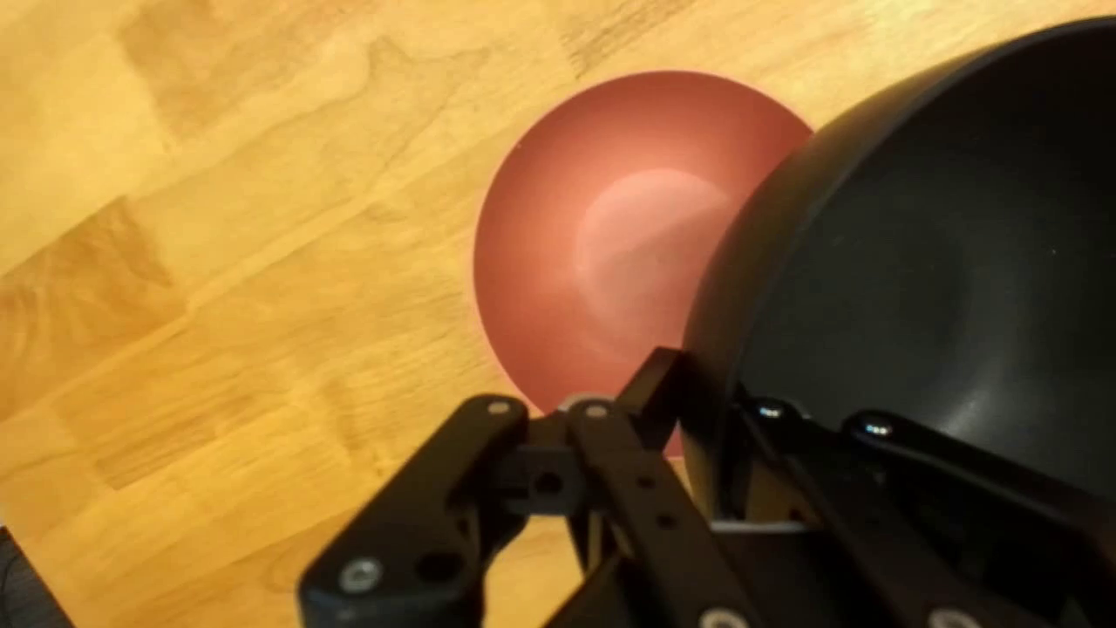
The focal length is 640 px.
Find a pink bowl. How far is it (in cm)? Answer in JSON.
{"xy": [629, 177], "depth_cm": 33.2}
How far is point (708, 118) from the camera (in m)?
0.290
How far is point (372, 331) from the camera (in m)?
0.376
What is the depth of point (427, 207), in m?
0.354
